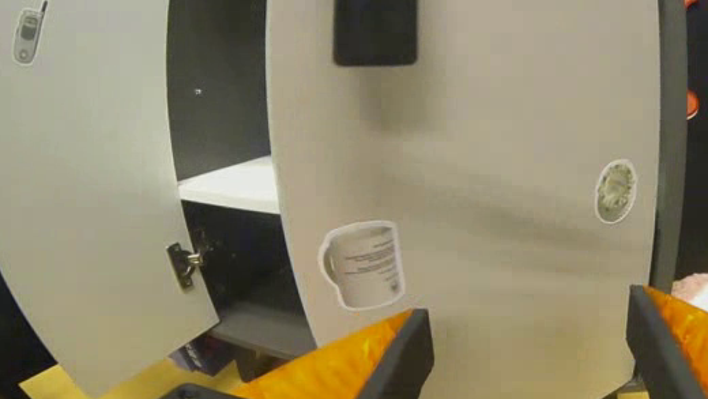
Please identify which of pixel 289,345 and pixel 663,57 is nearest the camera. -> Pixel 663,57, I think.
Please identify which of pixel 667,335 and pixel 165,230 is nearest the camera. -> Pixel 667,335, I think.
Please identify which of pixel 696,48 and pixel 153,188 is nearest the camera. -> Pixel 153,188, I think.
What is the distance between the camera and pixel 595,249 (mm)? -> Looks like 266 mm.
